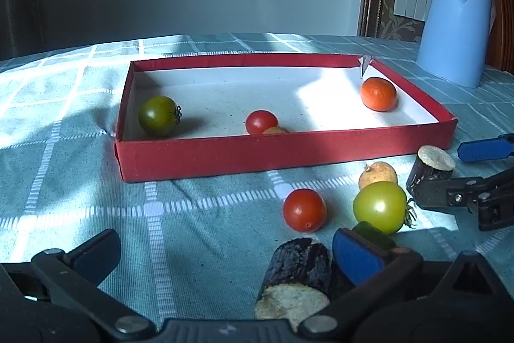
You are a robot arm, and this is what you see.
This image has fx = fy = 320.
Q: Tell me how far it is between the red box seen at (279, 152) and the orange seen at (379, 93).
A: 17.4 centimetres
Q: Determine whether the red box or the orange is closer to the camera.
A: the red box
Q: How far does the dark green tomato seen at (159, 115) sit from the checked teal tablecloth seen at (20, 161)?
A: 12.8 centimetres
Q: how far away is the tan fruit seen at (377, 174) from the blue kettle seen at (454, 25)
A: 48.1 centimetres
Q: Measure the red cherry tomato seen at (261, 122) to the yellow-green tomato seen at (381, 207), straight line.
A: 12.1 centimetres
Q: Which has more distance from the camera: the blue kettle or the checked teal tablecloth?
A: the blue kettle
